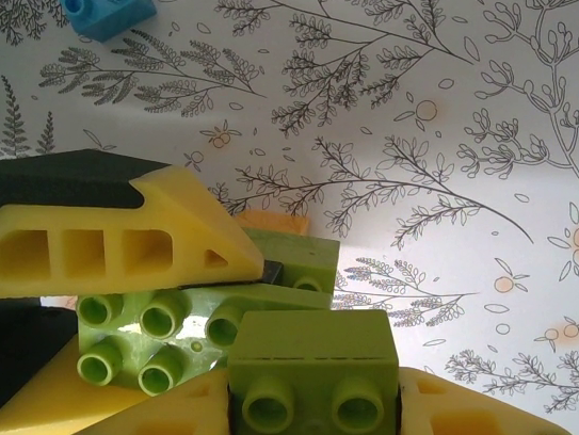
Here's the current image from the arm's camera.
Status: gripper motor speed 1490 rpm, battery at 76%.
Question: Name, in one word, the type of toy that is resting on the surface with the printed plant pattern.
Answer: Bricks

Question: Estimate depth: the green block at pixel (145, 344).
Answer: 0.104 m

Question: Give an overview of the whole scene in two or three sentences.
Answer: A gripper with yellow and black fingers is at the left and bottom of the view, close to some green toy bricks with round studs. They are above a white surface printed with dark leafy branches and small orange fruits. A blue brick is partly visible at the top left.

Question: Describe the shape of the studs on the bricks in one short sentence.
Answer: The studs are round, hollow cylinders.

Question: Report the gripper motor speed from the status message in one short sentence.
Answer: The gripper motor speed is 1490 rpm.

